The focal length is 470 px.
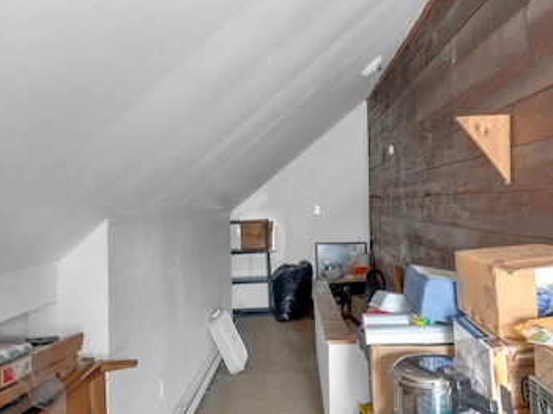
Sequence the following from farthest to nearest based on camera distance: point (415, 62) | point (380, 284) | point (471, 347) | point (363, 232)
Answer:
point (363, 232) > point (380, 284) > point (415, 62) > point (471, 347)

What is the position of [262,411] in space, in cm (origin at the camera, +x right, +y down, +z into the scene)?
(-9, 135, 305)

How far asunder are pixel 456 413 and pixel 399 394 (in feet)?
0.51

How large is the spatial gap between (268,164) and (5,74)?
353cm

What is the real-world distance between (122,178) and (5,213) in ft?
1.55

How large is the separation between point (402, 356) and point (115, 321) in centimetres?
113

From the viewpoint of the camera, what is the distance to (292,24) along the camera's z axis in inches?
53.4

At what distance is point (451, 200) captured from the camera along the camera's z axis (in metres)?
2.09

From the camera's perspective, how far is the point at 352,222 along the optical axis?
5.64 m

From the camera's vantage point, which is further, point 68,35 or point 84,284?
point 84,284

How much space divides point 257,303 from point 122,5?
5.09m

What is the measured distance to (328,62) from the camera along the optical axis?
7.41 ft

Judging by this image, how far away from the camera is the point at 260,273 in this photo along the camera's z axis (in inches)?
221

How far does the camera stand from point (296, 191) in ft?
18.5

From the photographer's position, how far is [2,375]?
1.28m

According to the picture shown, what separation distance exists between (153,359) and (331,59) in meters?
1.75

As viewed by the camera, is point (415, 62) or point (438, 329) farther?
point (415, 62)

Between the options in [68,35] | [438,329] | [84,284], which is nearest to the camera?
[68,35]

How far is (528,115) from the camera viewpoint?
1.38m

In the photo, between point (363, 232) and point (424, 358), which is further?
point (363, 232)

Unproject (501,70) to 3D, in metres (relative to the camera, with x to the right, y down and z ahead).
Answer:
(0.75, -0.46, 1.56)

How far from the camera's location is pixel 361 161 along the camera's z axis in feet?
18.3

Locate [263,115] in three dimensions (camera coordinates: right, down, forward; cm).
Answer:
(-6, -43, 222)
